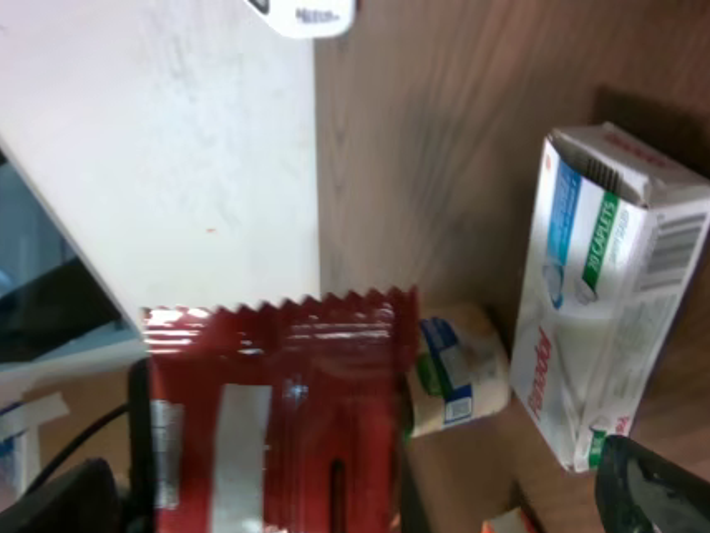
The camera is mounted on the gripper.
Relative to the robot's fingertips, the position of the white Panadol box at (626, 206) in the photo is higher.
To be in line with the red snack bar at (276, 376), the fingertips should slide 0.013 meters left.
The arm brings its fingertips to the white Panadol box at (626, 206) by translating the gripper 0.075 meters right, 0.034 meters up and 0.068 meters forward.
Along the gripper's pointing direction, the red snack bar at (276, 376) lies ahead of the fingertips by 0.015 meters.
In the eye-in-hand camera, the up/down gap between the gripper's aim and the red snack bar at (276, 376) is 0.015 meters up.
